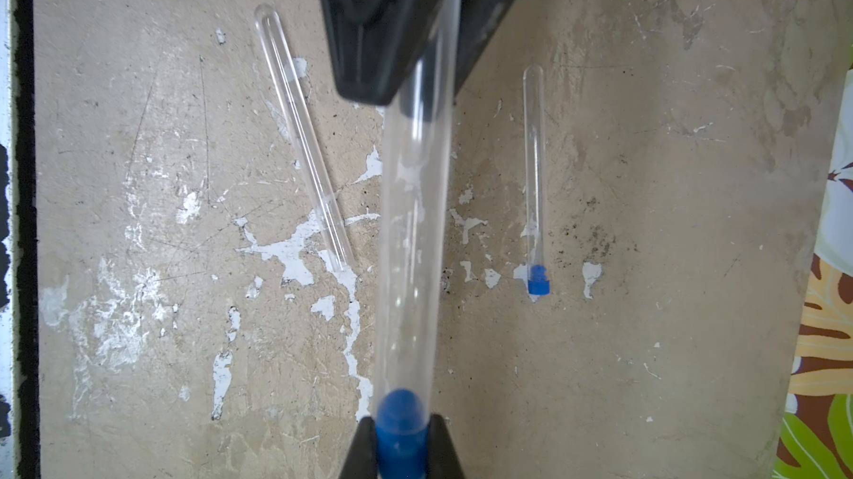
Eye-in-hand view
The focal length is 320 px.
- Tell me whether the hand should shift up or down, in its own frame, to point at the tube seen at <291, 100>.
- To aim directly at the tube seen at <291, 100>, the end effector must shift, in its own frame, up.
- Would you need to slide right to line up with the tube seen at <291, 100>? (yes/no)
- No
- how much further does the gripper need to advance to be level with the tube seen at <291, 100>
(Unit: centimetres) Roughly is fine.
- The forward offset of the tube seen at <291, 100> from the gripper's fingertips along the gripper's axis is 15 centimetres.
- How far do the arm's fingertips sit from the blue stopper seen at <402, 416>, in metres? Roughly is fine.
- From the fingertips, the distance to the blue stopper seen at <402, 416> comes to 0.02 metres.
